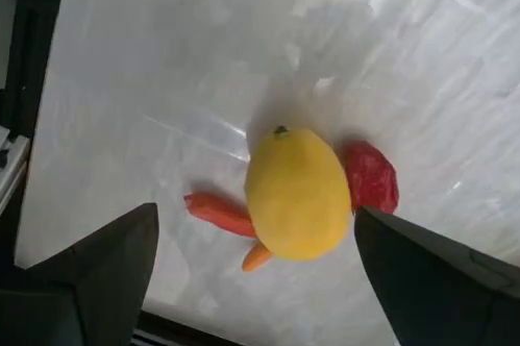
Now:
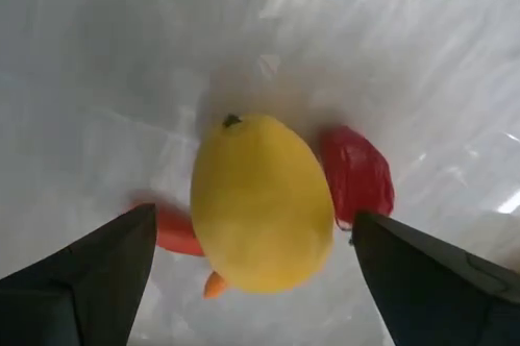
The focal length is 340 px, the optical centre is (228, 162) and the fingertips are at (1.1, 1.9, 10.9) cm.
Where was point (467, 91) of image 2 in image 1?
[462, 120]
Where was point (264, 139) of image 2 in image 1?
[303, 145]
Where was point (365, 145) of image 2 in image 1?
[378, 156]
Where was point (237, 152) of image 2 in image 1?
[282, 153]
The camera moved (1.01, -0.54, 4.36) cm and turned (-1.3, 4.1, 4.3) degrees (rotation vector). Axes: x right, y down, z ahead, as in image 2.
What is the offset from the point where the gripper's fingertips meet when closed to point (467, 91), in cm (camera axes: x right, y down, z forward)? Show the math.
Match in image 1: (462, 120)
Lens distortion: small
With the camera's turn undone = (462, 120) rotated by (1.3, -4.1, -4.3) degrees = (425, 98)
Disparity in x = 425 - 467 = -42 px
Pixels from centre = 425 - 228 = 197 px
Depth = (focal length * move right - pixels from centre * move ahead) / disparity = (340 * 1.01 - 197 * 4.36) / (-42) = (343.4 - 858.92) / (-42) = -515.52 / (-42) = 12.3 cm
Right of the camera: about 8.8 cm
Down from the camera: about -2.6 cm
From the fingertips = (right, down, depth) - fingertips = (8.8, -2.6, 12.3) - (1.1, 1.9, 10.9) = (7.7, -4.5, 1.4) cm
Between the fingers? no
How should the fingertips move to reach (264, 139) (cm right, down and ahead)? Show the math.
Match in image 1: (303, 145)
Lens distortion: small, but the parallax is too slight for a reliable depth
Estimated depth: about 9.8 cm
Right of the camera = (x - centre x) * depth / focal length = (264 - 228) * 9.8 / 340 = 1.0 cm
Down from the camera = (y - centre y) * depth / focal length = (139 - 162) * 9.8 / 340 = -0.7 cm
From the fingertips = (right, down, depth) - fingertips = (1.0, -0.7, 9.8) - (1.1, 1.9, 10.9) = (-0.1, -2.6, -1.1) cm
Between the fingers? no
